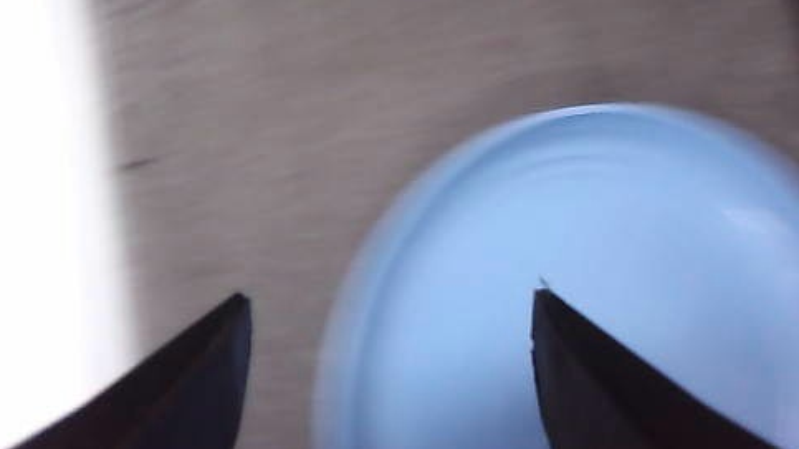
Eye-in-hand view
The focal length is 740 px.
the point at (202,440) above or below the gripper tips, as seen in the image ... below
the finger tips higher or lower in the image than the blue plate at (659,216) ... lower
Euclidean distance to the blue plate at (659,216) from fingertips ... 17.5 cm
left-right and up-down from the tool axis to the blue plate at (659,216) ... right 9.6 cm; down 5.1 cm
